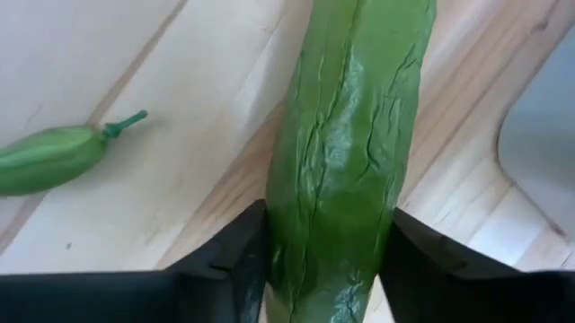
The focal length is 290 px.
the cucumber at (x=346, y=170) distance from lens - 80 millimeters
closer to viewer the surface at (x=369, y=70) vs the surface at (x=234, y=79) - The surface at (x=369, y=70)
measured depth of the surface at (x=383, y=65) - 78 millimeters
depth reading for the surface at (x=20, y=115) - 90 millimeters
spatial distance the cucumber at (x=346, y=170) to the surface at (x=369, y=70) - 27 millimeters
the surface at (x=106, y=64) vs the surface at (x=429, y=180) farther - The surface at (x=429, y=180)
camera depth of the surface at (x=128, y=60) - 95 millimeters
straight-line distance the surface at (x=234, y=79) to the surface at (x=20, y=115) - 68 millimeters
